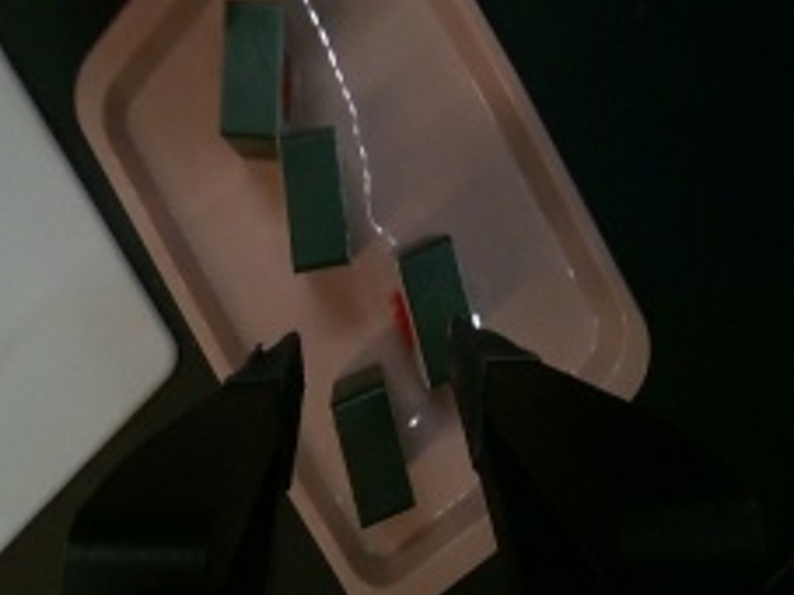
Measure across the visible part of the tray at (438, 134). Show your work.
Actual span: about 15.2 cm
Edge pixels: (189, 323), (538, 123)
Apparent span = sqrt((538 - 189)^2 + (323 - 123)^2) = 402 px
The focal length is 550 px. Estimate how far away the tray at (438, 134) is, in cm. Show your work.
Distance from the camera = focal length * actual span / apparent span = 550 * 15.2 / 402 = 20.8 cm
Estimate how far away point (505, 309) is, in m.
0.228
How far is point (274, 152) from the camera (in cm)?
20.9
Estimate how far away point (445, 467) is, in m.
0.230
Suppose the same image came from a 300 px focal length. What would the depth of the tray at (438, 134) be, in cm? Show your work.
Distance from the camera = focal length * actual span / apparent span = 300 * 15.2 / 402 = 11.3 cm
